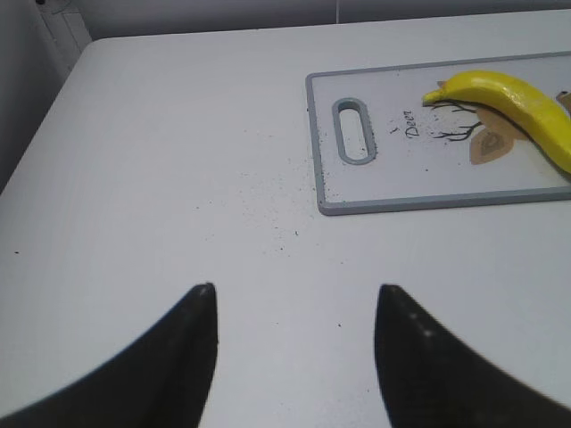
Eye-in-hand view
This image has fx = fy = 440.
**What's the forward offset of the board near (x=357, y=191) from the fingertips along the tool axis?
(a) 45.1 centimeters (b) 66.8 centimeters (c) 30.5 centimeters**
c

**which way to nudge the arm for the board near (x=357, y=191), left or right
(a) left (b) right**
b

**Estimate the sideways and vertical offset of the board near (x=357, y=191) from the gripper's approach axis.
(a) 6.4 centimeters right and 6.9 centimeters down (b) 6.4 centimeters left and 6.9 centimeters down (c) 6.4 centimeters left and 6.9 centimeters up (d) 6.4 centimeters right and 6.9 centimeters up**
a

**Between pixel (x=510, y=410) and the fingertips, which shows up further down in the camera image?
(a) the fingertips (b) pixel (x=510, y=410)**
b

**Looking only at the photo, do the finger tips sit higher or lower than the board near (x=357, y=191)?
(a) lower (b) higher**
a

